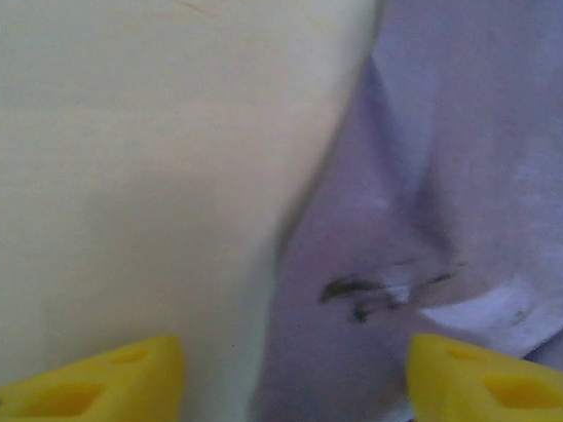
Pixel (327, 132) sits 11.2 cm from the camera.
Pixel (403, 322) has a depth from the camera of 10.6 cm.
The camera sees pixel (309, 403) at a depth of 10.3 cm.
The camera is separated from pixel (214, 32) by 10.3 cm.
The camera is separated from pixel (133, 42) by 9.8 cm.
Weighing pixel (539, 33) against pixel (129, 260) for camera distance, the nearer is pixel (129, 260).
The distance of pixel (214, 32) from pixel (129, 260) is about 6.1 cm.
